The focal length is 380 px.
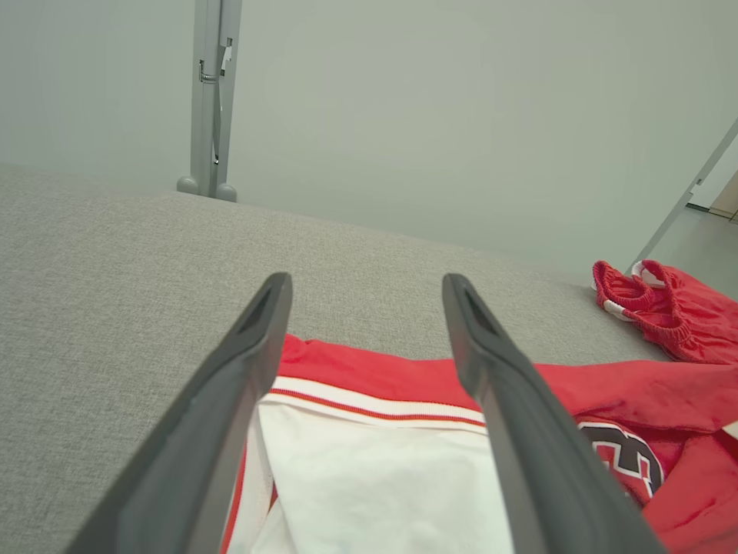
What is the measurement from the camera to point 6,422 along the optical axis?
0.170 metres

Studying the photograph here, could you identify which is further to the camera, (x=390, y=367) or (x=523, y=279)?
(x=523, y=279)

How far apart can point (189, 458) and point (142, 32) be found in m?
0.618

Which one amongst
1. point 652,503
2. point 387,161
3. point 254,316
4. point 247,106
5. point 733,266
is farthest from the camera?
point 733,266

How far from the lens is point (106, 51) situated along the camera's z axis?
478mm

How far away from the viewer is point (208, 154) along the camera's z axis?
59.8 centimetres

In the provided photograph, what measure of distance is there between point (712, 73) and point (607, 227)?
0.307 metres

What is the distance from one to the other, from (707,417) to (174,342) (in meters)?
0.369

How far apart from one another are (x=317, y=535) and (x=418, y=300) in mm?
207

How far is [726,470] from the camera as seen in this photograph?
0.246 metres

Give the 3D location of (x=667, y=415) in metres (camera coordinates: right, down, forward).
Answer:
(0.198, 0.092, 0.251)

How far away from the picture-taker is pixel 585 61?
1.918 feet

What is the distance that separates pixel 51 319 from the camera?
8.58 inches

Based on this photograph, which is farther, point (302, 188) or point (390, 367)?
point (302, 188)

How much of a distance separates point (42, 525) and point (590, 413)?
0.288m

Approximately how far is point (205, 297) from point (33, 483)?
0.456ft

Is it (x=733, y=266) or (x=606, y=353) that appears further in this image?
(x=733, y=266)

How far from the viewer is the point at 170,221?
1.114 ft

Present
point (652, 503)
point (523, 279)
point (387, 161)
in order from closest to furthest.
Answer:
point (652, 503) → point (523, 279) → point (387, 161)

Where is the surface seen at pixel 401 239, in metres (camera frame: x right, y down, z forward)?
(0.038, -0.045, 0.444)

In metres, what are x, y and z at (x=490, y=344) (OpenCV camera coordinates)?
(0.025, 0.014, 0.079)

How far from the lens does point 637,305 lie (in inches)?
15.88

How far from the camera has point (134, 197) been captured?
0.359 metres
